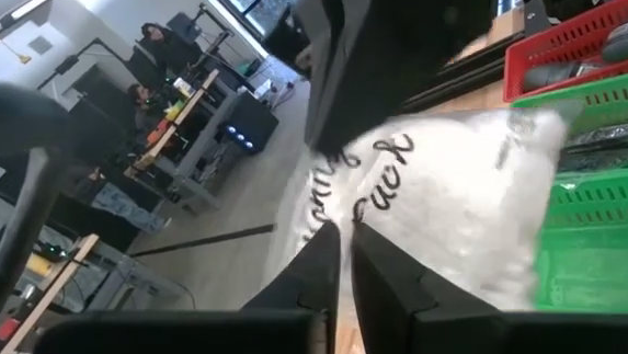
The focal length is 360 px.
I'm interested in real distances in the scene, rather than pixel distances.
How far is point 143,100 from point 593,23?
3.900 meters

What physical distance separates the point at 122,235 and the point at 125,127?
4.066ft

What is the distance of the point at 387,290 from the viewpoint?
2.70 inches

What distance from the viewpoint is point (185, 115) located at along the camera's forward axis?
11.484ft

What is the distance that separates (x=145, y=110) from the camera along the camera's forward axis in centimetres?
362.8

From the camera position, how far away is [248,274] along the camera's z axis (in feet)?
7.902

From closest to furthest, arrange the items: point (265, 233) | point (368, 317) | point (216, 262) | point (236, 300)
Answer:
point (368, 317)
point (236, 300)
point (265, 233)
point (216, 262)

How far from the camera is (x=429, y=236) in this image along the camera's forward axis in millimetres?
113

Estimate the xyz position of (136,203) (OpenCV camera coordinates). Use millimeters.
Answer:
(-2010, 298, 4012)

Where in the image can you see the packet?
[340,213]

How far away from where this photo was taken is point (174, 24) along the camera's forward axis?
404.4 cm

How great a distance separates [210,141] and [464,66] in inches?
132.38

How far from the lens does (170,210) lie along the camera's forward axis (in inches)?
175.17

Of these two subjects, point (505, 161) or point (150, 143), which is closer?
point (505, 161)

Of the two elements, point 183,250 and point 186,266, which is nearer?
point 186,266

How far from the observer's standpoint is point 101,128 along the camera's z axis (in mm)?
3564

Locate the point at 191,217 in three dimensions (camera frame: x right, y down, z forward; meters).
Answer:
(-1.367, 0.453, 3.960)

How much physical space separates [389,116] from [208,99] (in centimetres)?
395.8
